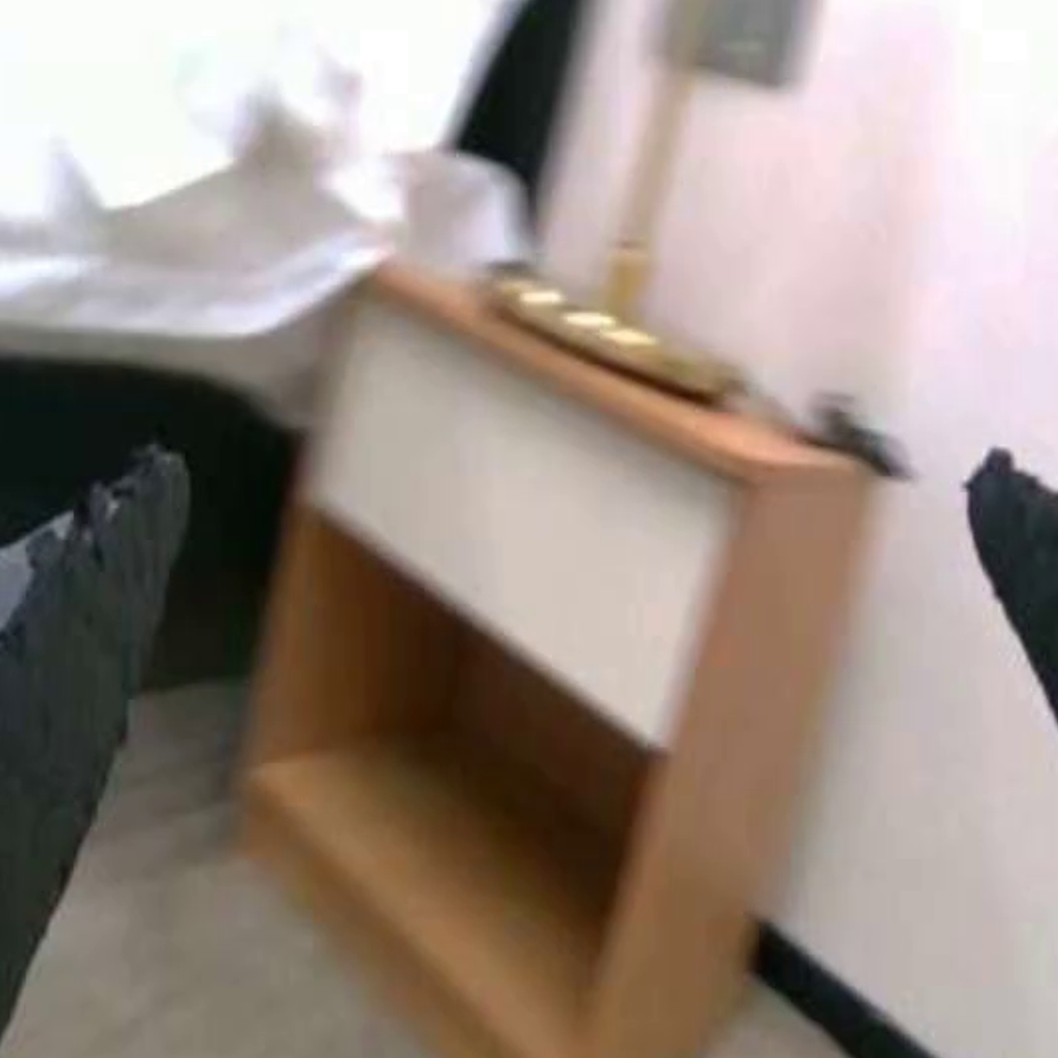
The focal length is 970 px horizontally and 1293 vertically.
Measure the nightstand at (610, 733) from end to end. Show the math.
True span ≈ 48.9 cm
Endpoints: (268, 637), (798, 786)
Span in the image = √((798 - 268)² + (786 - 637)²) = 551 px
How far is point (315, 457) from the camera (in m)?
0.843
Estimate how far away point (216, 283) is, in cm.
73.8
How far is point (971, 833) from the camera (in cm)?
89.9
